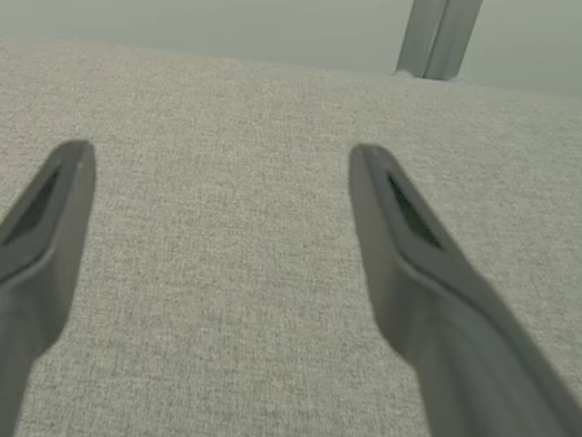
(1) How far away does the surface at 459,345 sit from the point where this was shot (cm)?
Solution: 7.7 cm
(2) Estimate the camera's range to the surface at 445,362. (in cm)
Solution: 7.8 cm
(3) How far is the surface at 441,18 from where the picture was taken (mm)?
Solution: 746 mm
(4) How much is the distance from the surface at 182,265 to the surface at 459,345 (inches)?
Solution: 8.2 in
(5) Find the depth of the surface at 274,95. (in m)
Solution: 0.410 m
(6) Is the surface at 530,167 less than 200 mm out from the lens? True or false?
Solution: false
